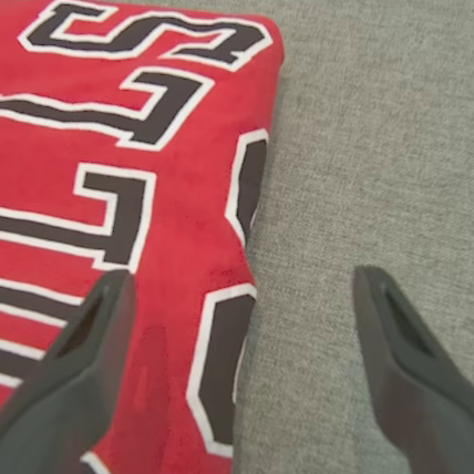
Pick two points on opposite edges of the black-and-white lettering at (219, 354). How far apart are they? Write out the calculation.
True size ≈ 3.5 cm
Opposite edges: (205, 446), (230, 287)
Size in pixels = √((230 − 205)² + (446 − 287)²) = 161 px
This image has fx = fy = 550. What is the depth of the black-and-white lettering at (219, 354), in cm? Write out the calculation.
Distance = focal length × true size ÷ size in pixels = 550 × 3.5 ÷ 161 = 12.0 cm
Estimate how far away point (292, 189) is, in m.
0.165
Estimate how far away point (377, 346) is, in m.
0.089
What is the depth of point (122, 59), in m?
0.152
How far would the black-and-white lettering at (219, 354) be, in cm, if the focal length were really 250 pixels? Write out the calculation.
Distance = focal length × true size ÷ size in pixels = 250 × 3.5 ÷ 161 = 5.4 cm
